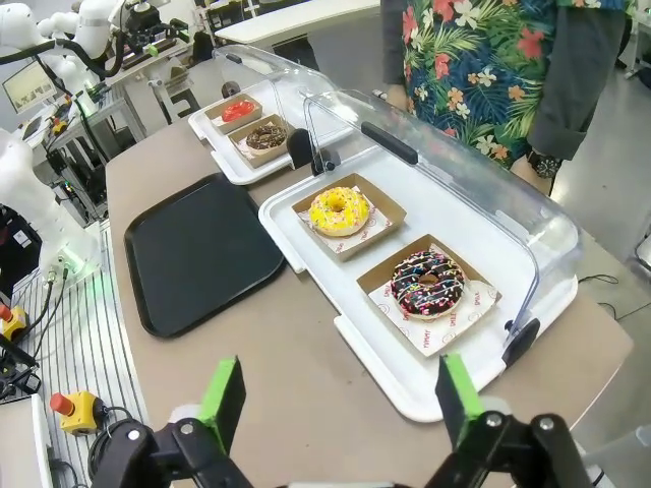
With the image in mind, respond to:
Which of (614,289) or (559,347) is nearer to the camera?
(559,347)

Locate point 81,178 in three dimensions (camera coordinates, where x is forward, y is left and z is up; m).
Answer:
(2.154, 1.719, 0.516)

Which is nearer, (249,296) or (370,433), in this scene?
(370,433)

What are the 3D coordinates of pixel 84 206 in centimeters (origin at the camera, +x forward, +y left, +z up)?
(214.3, 166.2, 30.9)

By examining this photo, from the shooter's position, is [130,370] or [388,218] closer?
[388,218]

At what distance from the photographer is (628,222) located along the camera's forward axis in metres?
1.387

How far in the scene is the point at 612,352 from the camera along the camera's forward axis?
1.165ft

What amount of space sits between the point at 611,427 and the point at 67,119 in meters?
3.066

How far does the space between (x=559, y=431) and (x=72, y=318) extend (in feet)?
3.264

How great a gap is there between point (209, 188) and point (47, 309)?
0.599 m

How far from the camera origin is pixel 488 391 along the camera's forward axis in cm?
37.2

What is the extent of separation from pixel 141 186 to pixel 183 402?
22.77 inches

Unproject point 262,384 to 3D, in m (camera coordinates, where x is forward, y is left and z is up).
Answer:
(0.434, 0.079, -0.166)

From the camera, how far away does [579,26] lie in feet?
1.149

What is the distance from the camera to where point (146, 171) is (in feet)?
2.781

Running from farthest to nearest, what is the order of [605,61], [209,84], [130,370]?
[209,84] > [130,370] > [605,61]

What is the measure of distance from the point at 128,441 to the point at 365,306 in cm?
41.1

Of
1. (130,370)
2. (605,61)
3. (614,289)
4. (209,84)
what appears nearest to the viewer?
(605,61)

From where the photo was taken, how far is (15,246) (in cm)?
146.1

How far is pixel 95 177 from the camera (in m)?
2.264

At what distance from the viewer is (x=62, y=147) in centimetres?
191.7

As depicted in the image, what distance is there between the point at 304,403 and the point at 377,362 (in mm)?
100

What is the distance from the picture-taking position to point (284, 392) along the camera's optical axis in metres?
0.423
